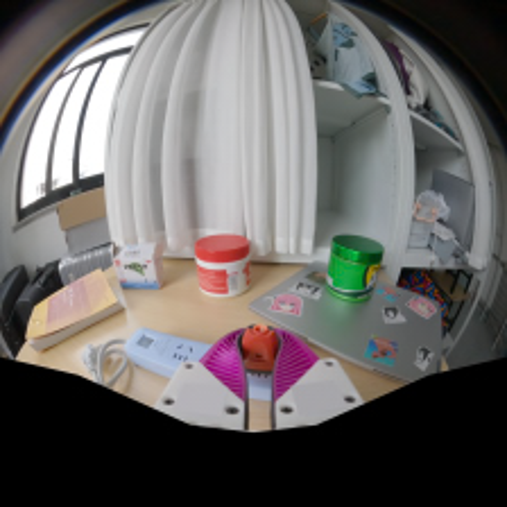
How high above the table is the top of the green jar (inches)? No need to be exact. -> ~4 inches
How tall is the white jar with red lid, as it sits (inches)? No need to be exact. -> ~3 inches
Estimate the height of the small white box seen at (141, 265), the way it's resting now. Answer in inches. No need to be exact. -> ~3 inches
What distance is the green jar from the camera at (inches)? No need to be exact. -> ~10 inches
